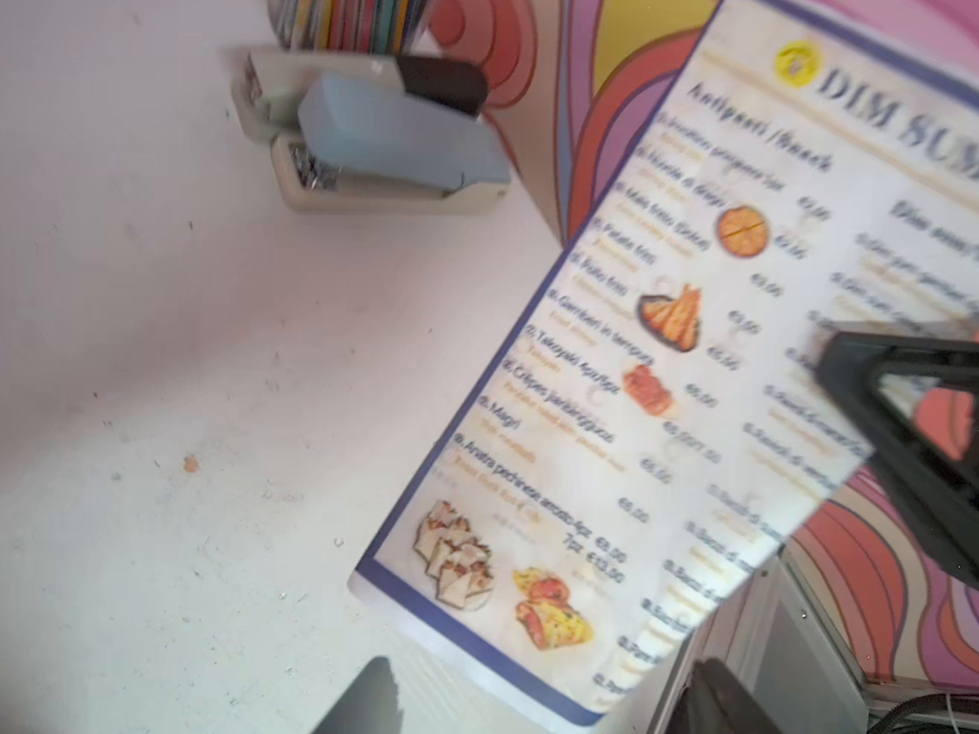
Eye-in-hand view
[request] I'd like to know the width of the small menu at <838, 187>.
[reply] 11 cm
